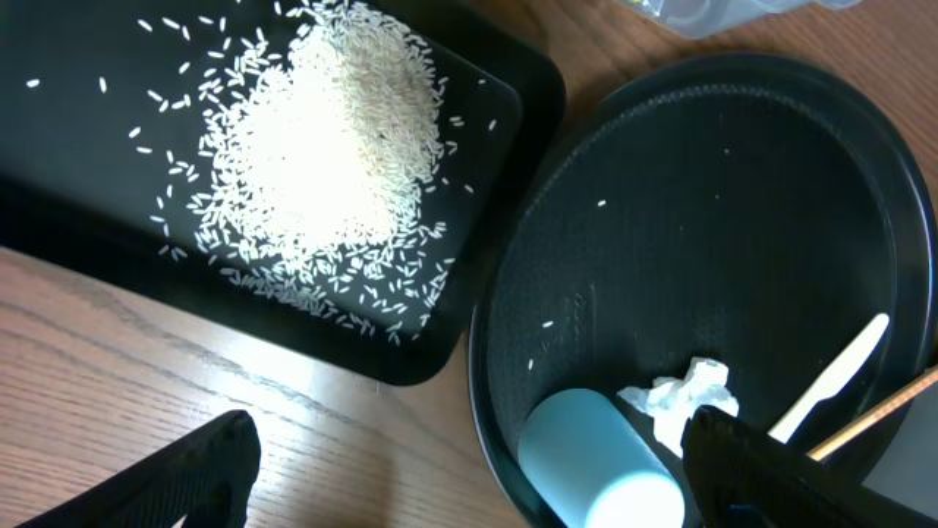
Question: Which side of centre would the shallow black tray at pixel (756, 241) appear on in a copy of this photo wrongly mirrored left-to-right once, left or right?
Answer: Left

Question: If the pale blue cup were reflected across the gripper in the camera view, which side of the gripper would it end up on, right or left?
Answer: Left

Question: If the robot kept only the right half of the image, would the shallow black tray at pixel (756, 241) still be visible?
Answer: Yes

